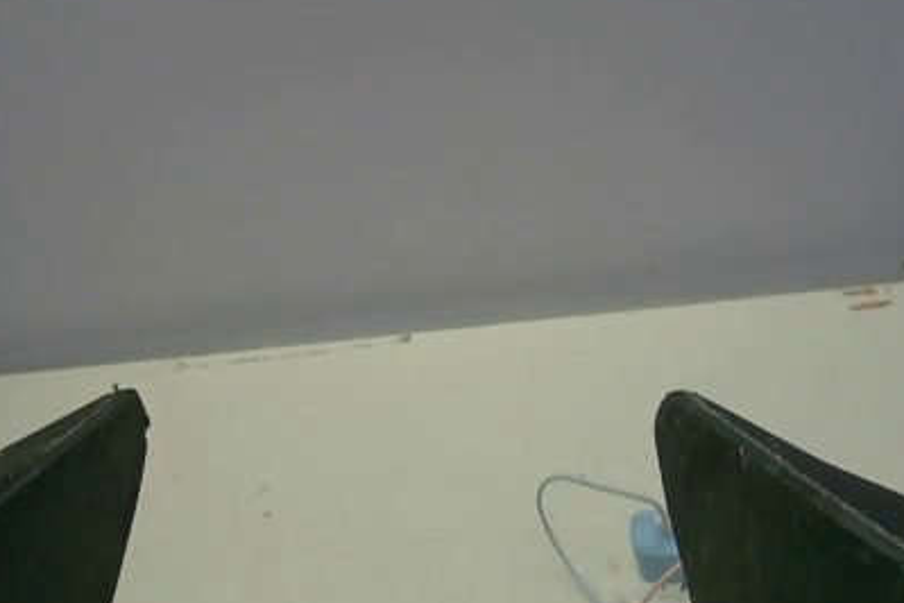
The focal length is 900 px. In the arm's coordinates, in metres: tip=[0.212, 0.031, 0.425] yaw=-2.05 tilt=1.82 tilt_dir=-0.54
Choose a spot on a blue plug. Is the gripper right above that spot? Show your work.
Blue plug: pixel (653, 545)
Going straight down, the gripper lands: below the picture
Offset right in the picture ≈ 0.060 m
Offset up in the picture ≈ 0.228 m
Picture right, in the arm's axes = (cos(yaw), sin(yaw)) = (cos(-2.05), sin(-2.05)) = (-0.461, -0.887)
Picture up, in the arm's axes = (-sin(yaw), cos(yaw)) = (0.887, -0.461)
Move = offset right · picture right + offset up · picture up = 0.060 · (-0.461, -0.887) + 0.228 · (0.887, -0.461) = (0.175, -0.158) m
New position = tip + move = (0.212, 0.031) + (0.175, -0.158) = (0.387, -0.127) m
Length of the move = √(0.175² + (-0.158)²) = 0.236 m
Lined up (within 0.02 m)? 0.236 ≥ 0.02, so no
